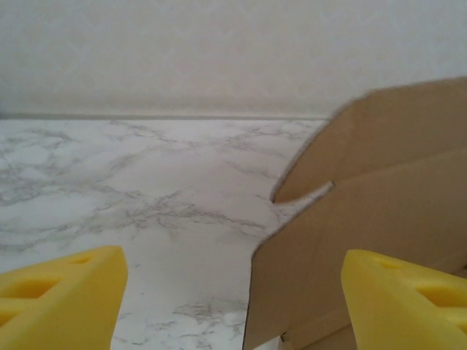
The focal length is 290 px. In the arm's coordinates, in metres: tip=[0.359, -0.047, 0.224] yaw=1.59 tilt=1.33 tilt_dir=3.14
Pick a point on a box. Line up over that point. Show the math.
Box: pixel (379, 219)
Going straight down, the gripper lands: below the picture
Gap right in the picture ≈ 0.098 m
Gap up in the picture ≈ 0.066 m
Picture right, in the arm's axes = (cos(yaw), sin(yaw)) = (cos(1.59), sin(1.59)) = (-0.019, 1.000)
Picture up, in the arm's axes = (-sin(yaw), cos(yaw)) = (-1.000, -0.019)
Move = gap right × picture right + gap up × picture up = 0.098 × (-0.019, 1.000) + 0.066 × (-1.000, -0.019) = (-0.068, 0.097) m
Goal = tip + move = (0.359, -0.047) + (-0.068, 0.097) = (0.291, 0.050) m
Distance to move = √((-0.068)² + 0.097²) = 0.118 m
Lined up before the move (within 0.02 m)? 0.118 ≥ 0.02, so no
